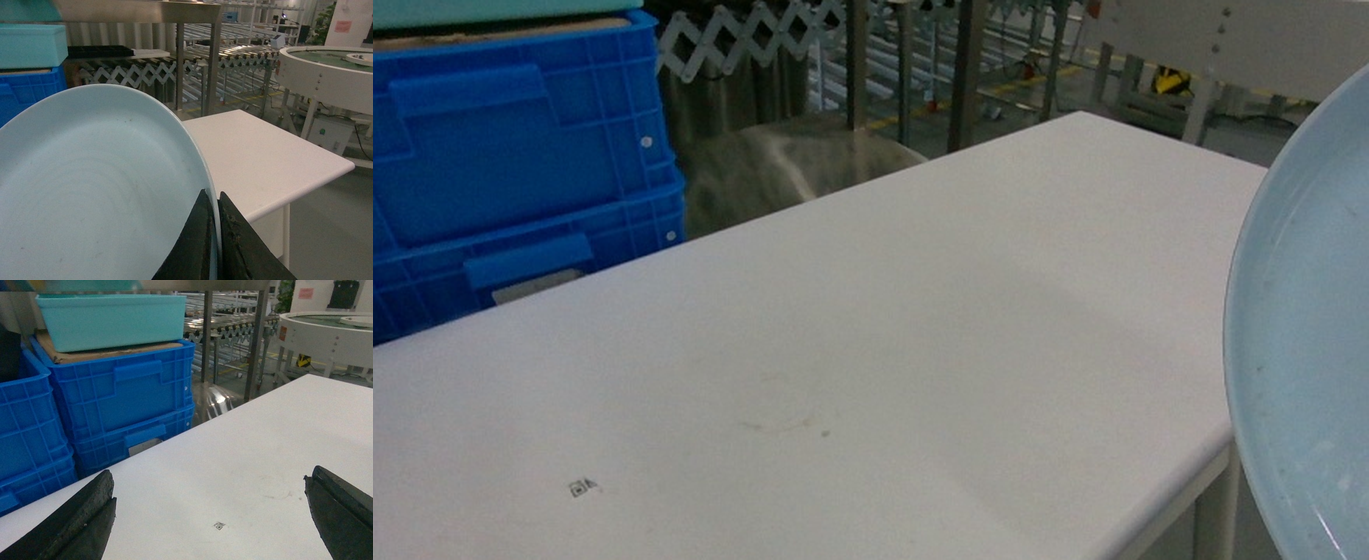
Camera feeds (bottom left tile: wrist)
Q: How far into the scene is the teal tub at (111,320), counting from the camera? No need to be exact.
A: Approx. 50 cm.
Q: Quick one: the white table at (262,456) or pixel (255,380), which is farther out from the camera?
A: Pixel (255,380).
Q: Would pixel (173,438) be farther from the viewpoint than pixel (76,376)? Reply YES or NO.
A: YES.
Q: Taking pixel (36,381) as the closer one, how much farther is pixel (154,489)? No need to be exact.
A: Approx. 8 cm.
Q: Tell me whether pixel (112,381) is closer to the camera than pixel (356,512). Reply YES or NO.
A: NO.
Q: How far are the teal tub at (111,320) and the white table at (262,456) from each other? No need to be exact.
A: Approx. 44 cm.
